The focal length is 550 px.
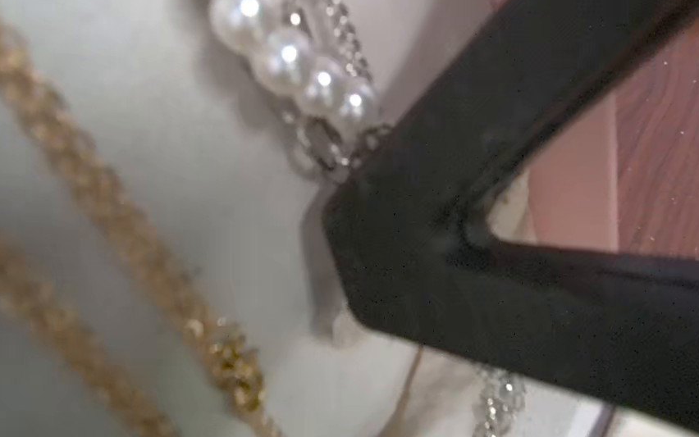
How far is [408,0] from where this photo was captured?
0.083 meters

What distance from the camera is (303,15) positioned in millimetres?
70

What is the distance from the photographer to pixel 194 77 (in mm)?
65

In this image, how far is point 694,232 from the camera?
0.798 feet

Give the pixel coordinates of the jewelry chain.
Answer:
(495, 402)

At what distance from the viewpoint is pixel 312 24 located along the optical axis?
71 mm

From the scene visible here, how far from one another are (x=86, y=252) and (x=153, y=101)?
0.058ft

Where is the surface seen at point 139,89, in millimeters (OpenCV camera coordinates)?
(-23, -13, 62)

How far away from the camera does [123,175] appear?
0.065m

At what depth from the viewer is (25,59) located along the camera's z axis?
52 millimetres

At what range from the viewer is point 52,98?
0.056 metres

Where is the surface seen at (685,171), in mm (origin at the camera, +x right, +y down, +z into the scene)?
(168, -22, 262)
